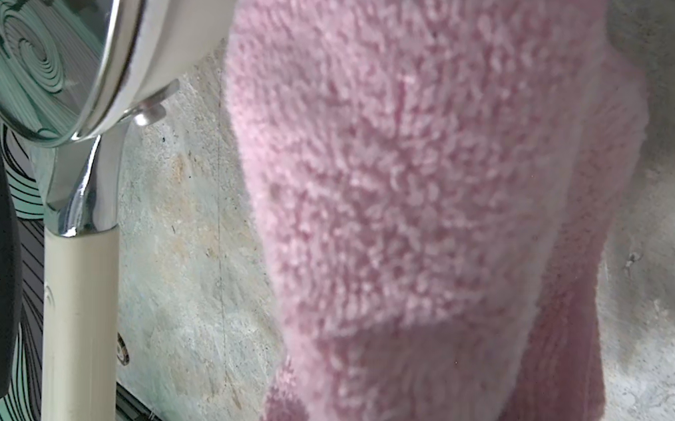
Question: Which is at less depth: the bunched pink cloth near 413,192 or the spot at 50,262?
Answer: the bunched pink cloth near 413,192

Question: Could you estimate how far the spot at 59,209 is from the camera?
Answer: 0.206 m

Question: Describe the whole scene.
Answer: A fluffy pink cloth fills the middle and right of the view, in front of a mottled grey surface with a stone-like look. On the left is a cream-coloured handle with a shiny metal collar, joined to a rounded cream and chrome part with a clear or glassy face. Behind it, at the left edge, is a green, black and grey surface with swirling lines, along with part of a dark object.

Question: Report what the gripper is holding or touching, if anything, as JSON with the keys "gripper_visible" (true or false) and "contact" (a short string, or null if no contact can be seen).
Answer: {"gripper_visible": false, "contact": null}

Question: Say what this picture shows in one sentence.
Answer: A close-up of a fluffy pink cloth beside a cream-handled object with chrome fittings, against a mottled grey surface.

